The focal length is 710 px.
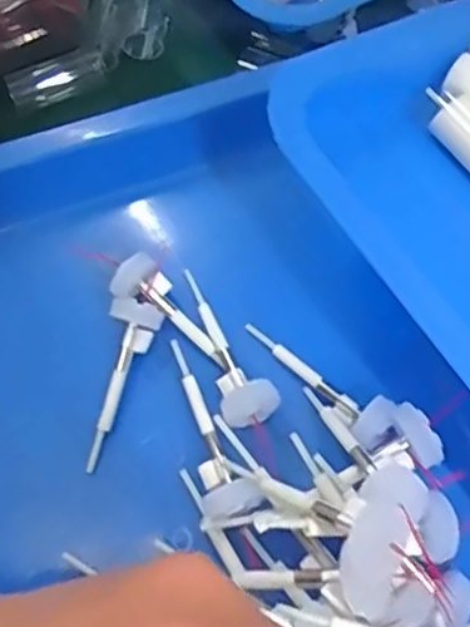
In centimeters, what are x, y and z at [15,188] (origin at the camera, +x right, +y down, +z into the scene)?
(-9.5, -5.4, 30.0)

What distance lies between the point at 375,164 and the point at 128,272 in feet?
0.342

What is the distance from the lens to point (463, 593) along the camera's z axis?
236 mm

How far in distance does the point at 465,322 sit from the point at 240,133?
4.79 inches

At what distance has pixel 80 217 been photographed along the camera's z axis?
322 mm

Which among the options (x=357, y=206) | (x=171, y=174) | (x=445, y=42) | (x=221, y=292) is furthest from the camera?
(x=221, y=292)

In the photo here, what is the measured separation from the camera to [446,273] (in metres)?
0.259

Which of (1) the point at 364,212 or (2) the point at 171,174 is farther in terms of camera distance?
(2) the point at 171,174

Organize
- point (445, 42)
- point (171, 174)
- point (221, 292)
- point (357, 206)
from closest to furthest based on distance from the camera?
point (357, 206) → point (445, 42) → point (171, 174) → point (221, 292)

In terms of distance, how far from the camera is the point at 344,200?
24.7 centimetres

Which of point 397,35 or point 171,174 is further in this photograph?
point 171,174

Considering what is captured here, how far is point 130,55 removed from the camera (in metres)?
0.355

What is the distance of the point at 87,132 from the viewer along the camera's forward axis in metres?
0.292

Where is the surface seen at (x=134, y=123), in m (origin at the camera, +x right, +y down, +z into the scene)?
(-0.043, -0.081, 0.295)

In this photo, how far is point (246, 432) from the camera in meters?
0.273

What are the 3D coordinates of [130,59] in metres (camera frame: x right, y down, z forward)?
(-0.055, -0.133, 0.357)

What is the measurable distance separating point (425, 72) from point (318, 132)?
64 mm

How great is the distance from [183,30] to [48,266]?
0.487 feet

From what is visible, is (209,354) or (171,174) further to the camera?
(171,174)

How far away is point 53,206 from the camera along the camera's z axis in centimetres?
31.2

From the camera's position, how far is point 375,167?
25.5 cm

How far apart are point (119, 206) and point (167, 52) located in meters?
0.101
